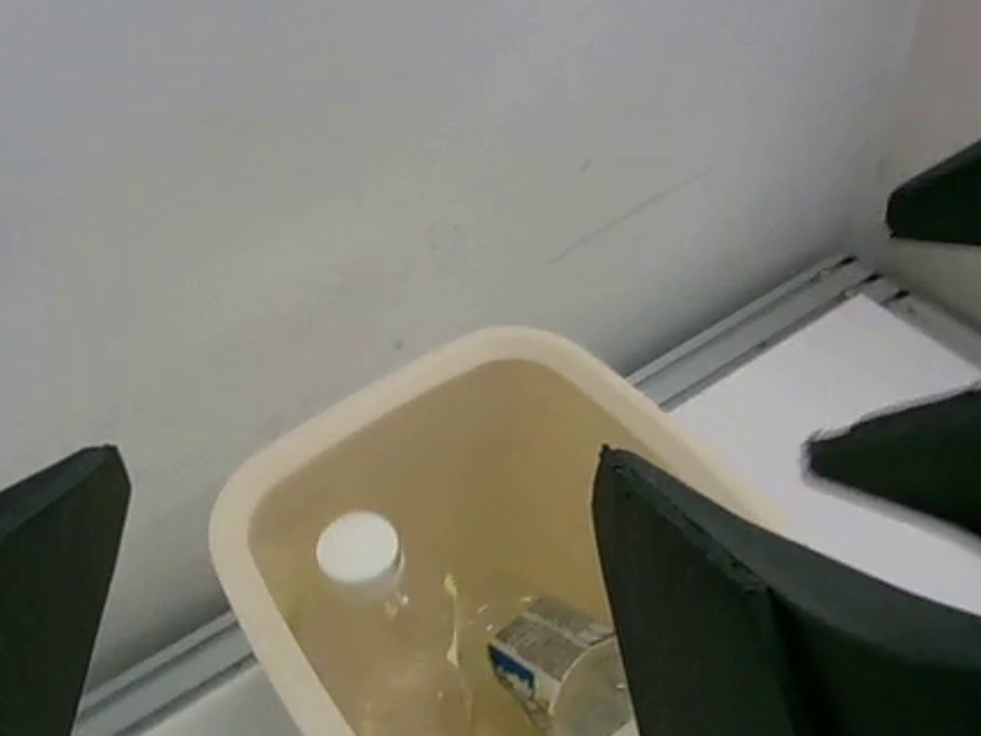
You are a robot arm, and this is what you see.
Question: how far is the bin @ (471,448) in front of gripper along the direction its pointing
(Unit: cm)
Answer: about 18.8 cm

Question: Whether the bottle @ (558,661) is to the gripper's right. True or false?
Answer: true

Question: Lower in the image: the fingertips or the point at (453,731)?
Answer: the point at (453,731)

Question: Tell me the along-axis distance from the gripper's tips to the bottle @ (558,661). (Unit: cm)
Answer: about 10.3 cm

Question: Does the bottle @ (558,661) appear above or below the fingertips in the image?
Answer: below

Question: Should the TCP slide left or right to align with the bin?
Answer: right

